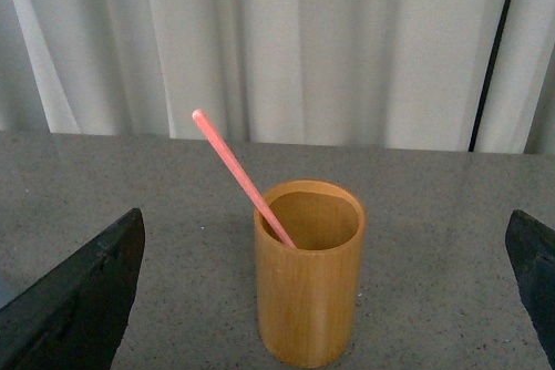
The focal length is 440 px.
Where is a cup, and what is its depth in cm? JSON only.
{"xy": [308, 283], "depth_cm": 30.2}
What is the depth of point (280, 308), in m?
0.325
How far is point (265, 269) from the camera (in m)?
0.318
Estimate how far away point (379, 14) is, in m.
0.569
